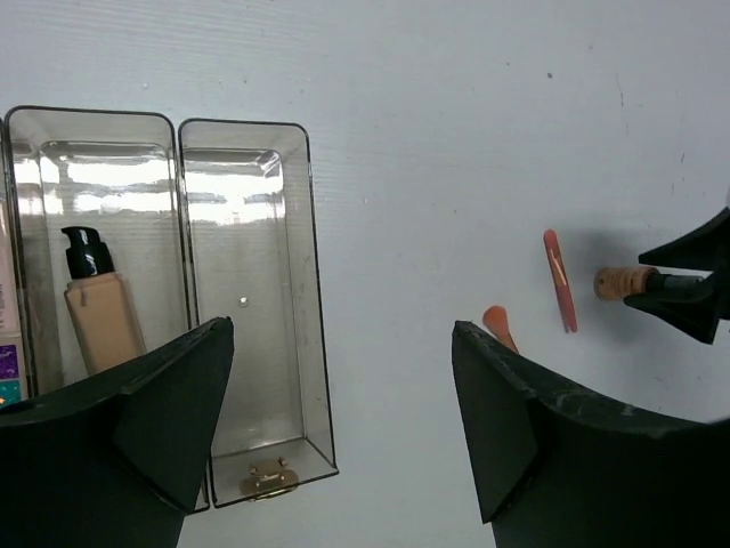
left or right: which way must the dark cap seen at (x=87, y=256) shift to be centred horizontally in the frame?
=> right
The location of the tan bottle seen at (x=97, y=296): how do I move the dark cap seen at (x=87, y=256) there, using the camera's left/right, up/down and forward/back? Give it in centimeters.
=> 1 right, 2 down and 0 back
